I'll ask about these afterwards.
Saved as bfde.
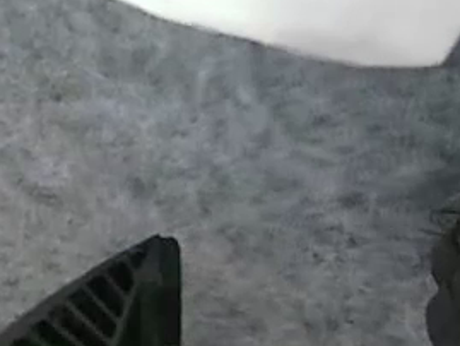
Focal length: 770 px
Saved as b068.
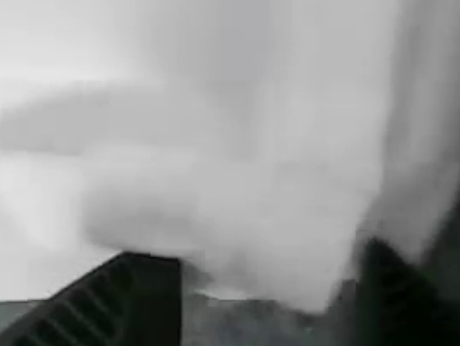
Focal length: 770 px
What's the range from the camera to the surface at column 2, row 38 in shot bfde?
Roughly 155 mm.
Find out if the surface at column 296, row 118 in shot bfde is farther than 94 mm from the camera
yes
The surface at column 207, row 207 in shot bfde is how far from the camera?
Maybe 178 mm.
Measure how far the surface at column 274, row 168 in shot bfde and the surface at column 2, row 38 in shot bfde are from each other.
It comes to 62 mm.
